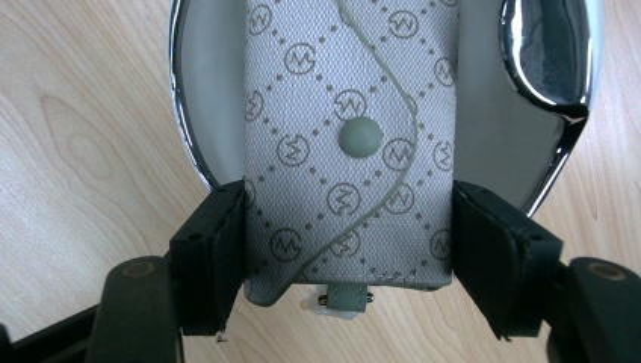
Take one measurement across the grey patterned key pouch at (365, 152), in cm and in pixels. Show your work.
Actual size ≈ 5.1 cm
Edges: (247, 152), (452, 152)
Size in the image = 452 − 247 = 205 px
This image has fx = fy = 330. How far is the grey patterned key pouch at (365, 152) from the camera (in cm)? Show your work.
Depth = focal length × actual size / size in the image = 330 × 5.1 / 205 = 8.2 cm
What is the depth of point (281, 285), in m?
0.081
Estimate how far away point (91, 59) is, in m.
0.152
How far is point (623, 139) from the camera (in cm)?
25.8
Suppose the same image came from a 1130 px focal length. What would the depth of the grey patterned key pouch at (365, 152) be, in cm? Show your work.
Depth = focal length × actual size / size in the image = 1130 × 5.1 / 205 = 28.1 cm
